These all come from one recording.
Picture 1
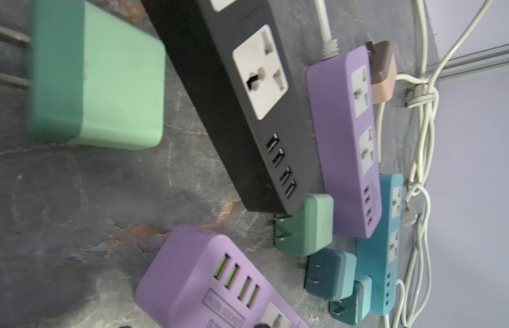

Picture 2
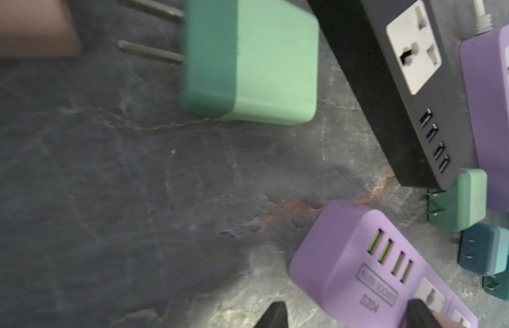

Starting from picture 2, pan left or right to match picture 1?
right
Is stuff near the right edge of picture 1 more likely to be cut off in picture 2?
yes
